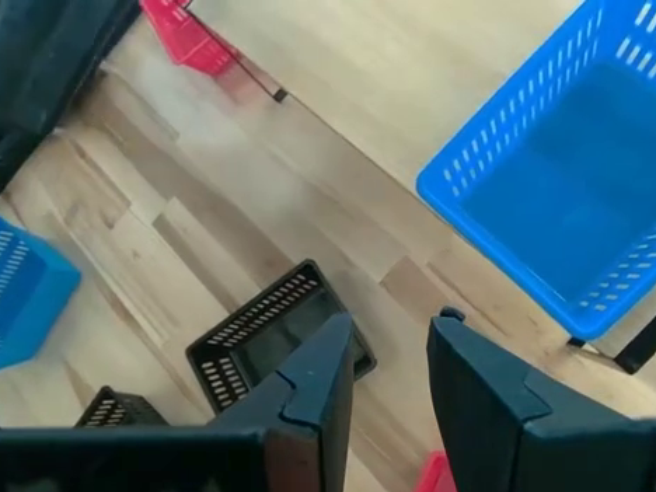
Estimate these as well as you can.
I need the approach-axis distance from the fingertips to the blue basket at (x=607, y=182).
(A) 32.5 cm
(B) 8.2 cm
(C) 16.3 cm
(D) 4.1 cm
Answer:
C
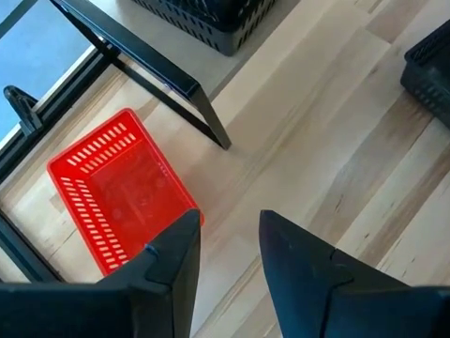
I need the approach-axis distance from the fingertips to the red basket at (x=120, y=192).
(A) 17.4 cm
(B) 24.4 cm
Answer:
B
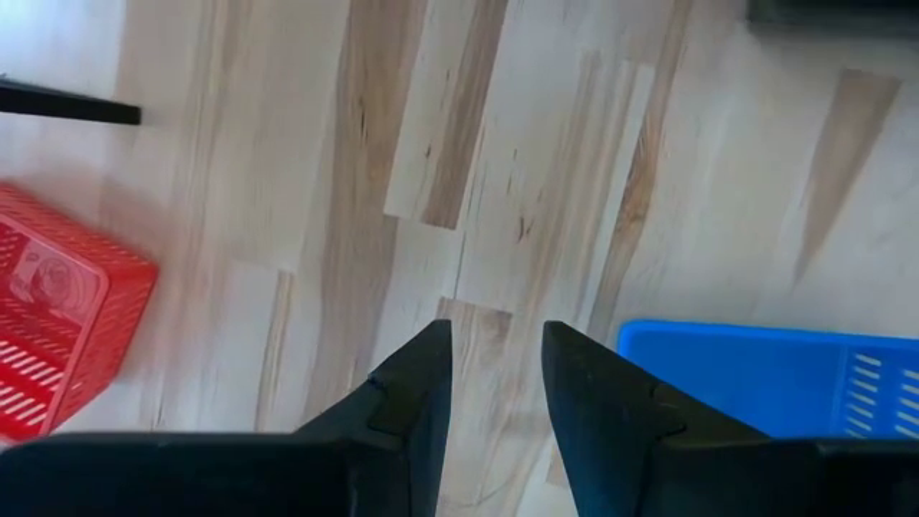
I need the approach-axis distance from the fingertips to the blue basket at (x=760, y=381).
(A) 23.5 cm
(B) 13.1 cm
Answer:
B
